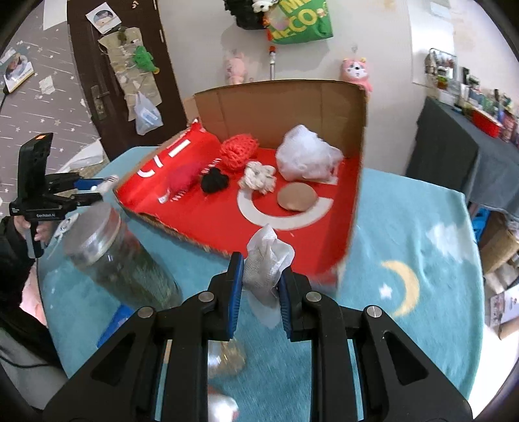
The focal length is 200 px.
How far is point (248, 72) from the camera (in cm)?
110.6
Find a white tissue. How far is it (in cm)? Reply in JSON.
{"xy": [271, 255], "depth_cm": 10.5}
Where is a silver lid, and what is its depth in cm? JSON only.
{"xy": [92, 233], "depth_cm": 9.8}
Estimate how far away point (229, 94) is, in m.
0.350
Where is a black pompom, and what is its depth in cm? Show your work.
Position in the image: (213, 182)
Edge pixels: (204, 192), (222, 174)
Apparent span = √((222 − 204)² + (192 − 174)²) = 25 px
Actual span ≈ 3.9 cm
Distance from the camera = focal length × actual span / apparent span = 200 × 3.9 / 25 = 31.2 cm
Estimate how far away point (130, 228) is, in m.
0.293
